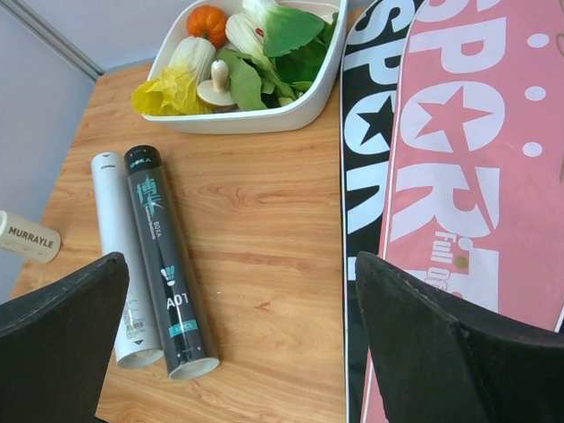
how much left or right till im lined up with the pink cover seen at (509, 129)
About 11 inches to the right.
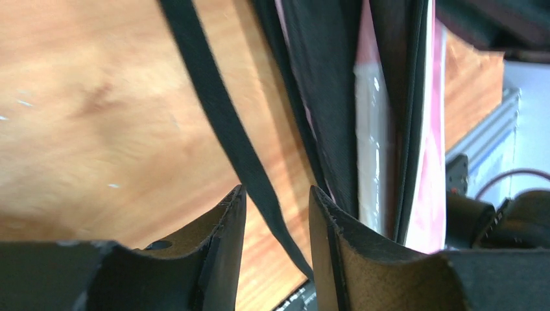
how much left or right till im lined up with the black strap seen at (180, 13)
About 2 inches to the left.
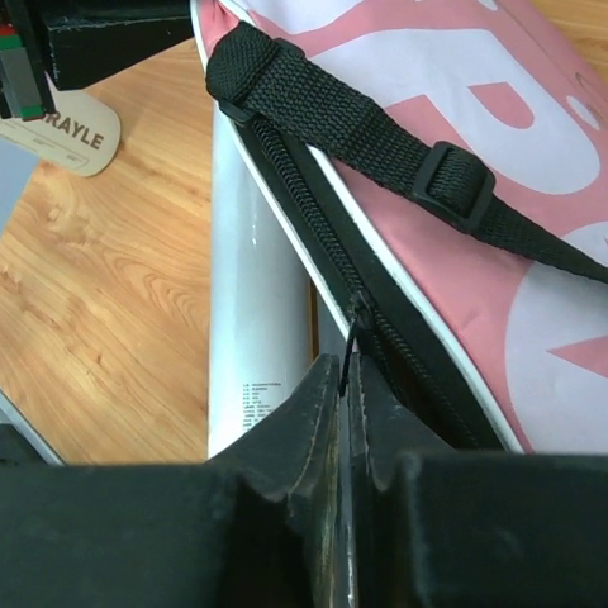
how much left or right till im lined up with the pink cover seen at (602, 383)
About 3 inches to the right.
